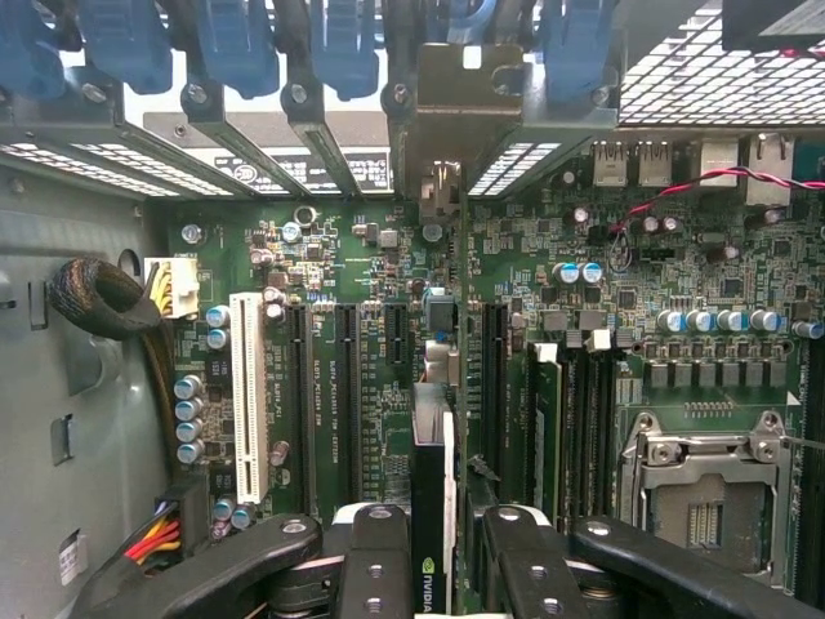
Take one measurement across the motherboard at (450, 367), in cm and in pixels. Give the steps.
True size ≈ 27.4 cm
Edges: (175, 366), (807, 369)
Apparent size = √((807 − 175)² + (369 − 366)²) = 632 px
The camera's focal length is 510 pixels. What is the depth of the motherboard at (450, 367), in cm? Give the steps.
Distance from the camera = focal length × true size / apparent size = 510 × 27.4 / 632 = 22.1 cm
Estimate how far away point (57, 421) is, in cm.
15.5
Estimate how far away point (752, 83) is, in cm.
13.6
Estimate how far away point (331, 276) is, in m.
0.21
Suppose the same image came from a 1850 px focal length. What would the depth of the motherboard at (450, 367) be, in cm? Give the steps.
Distance from the camera = focal length × true size / apparent size = 1850 × 27.4 / 632 = 80.2 cm
